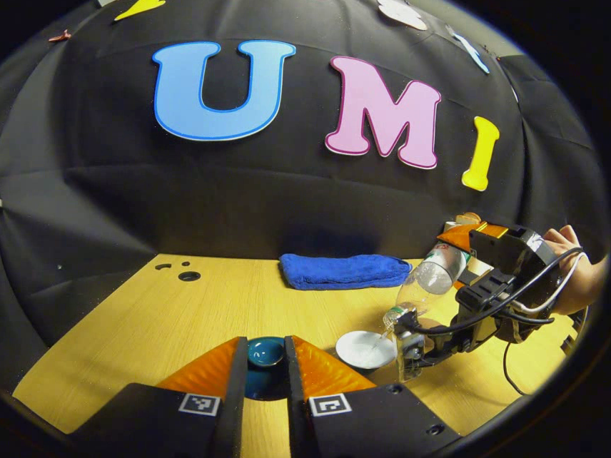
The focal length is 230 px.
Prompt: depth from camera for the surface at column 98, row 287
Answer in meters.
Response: 0.373 m

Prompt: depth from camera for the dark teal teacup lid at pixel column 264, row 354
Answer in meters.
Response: 0.118 m

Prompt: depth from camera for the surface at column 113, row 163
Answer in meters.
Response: 0.373 m

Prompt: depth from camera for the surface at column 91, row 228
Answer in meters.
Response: 0.396 m

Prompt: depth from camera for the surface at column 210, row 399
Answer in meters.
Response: 0.057 m

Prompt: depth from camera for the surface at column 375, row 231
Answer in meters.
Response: 0.628 m

